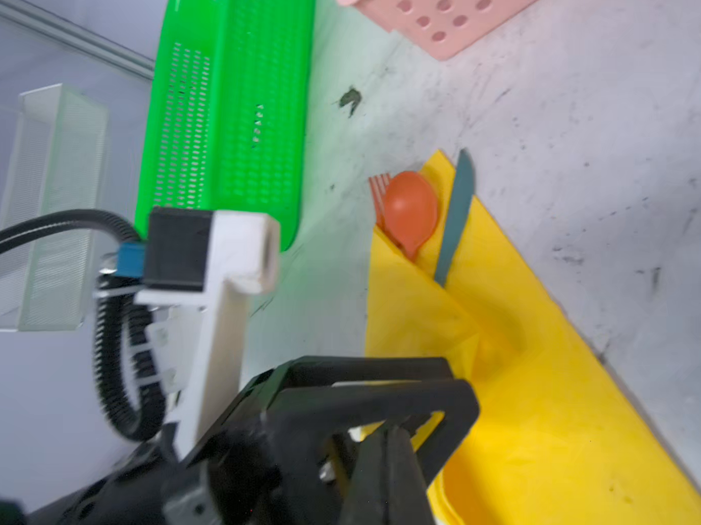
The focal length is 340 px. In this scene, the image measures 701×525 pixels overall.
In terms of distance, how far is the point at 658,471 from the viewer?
119mm

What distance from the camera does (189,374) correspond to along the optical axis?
0.480ft

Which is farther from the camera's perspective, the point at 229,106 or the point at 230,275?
the point at 229,106

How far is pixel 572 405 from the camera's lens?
143 millimetres

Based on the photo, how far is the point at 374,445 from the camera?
0.087 m

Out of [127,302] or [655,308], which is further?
[127,302]

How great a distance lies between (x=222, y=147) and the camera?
0.882 ft

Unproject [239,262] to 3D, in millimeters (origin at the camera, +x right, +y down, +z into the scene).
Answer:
(-42, 0, 137)

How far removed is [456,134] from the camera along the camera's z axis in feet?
0.682

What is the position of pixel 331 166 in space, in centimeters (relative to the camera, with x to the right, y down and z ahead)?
(-1.5, -8.1, 31.0)

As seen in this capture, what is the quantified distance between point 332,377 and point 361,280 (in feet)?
0.331

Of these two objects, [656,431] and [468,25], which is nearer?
[656,431]

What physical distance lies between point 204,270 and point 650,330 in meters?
0.175

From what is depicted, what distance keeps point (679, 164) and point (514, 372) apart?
0.108 m

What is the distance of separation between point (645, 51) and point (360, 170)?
0.613 ft

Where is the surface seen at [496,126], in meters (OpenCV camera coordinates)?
(0.083, -0.073, 0.186)

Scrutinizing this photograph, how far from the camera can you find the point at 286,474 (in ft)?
0.374

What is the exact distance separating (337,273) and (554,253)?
0.169 meters

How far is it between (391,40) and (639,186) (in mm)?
207

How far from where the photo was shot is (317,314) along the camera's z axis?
302 millimetres

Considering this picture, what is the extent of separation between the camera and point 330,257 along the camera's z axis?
29.6cm

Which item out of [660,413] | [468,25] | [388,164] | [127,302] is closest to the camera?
[660,413]

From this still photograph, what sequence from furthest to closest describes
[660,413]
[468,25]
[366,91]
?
1. [366,91]
2. [468,25]
3. [660,413]
